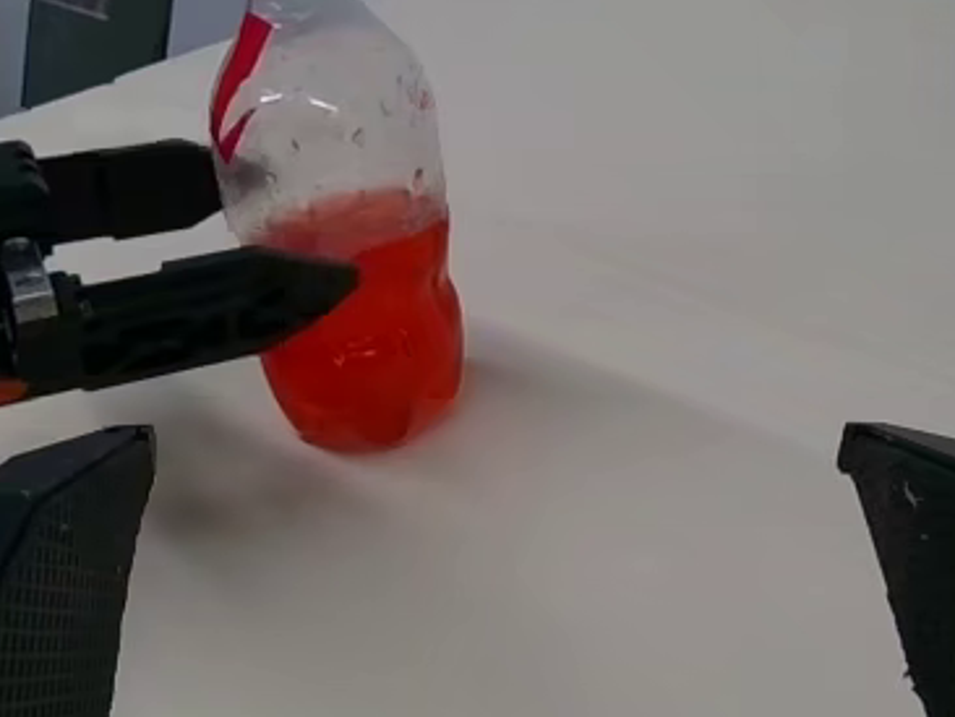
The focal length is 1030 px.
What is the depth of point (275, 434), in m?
0.353
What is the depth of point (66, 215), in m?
0.305
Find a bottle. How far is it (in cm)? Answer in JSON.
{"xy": [322, 108], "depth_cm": 27.5}
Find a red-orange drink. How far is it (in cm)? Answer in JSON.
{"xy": [369, 376], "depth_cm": 31.7}
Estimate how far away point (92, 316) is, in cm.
25.1
